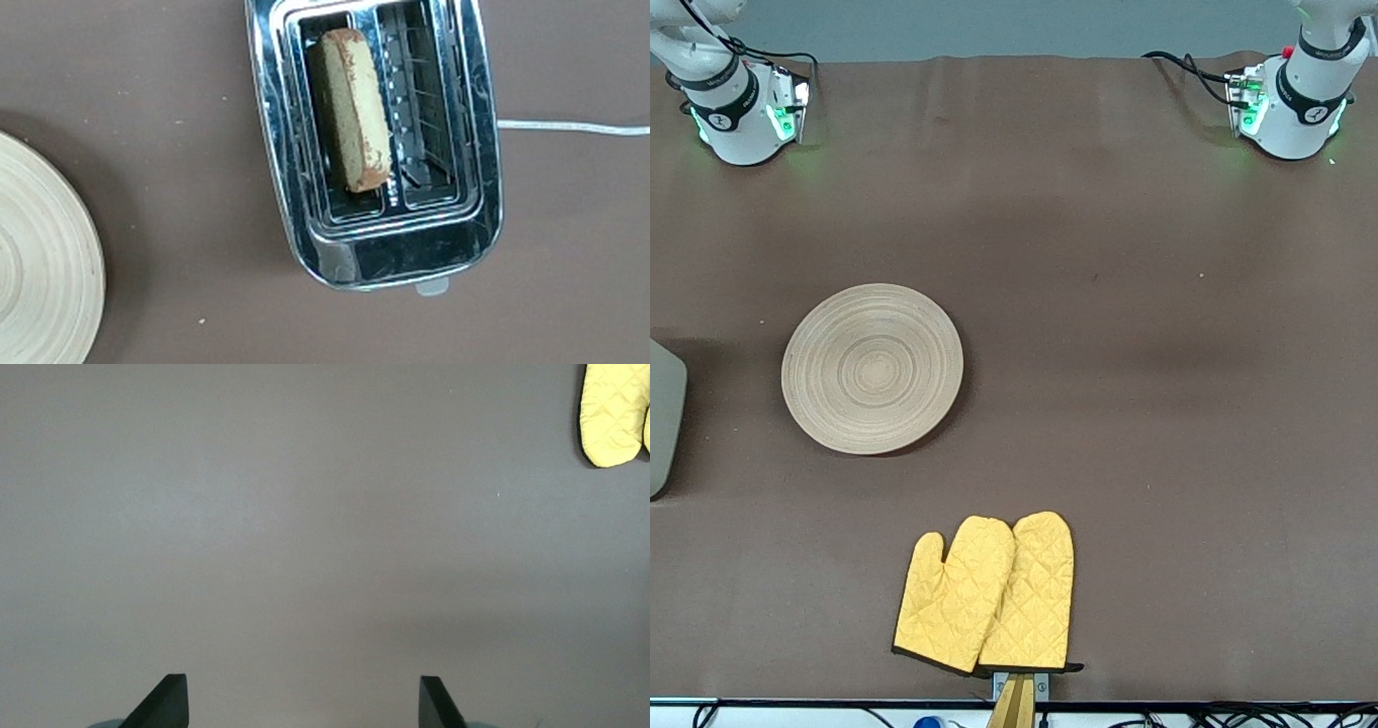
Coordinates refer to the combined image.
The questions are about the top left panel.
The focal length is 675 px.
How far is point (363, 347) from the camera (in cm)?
66.1
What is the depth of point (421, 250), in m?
0.458
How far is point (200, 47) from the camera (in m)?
0.618
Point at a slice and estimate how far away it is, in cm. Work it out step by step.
Location: (357, 106)
Endpoints: (339, 30), (373, 188)
Apparent size = √((373 - 339)² + (188 - 30)²) = 162 px
Real size ≈ 10.1 cm
Distance = focal length · real size / apparent size = 675 · 10.1 / 162 = 42.1 cm
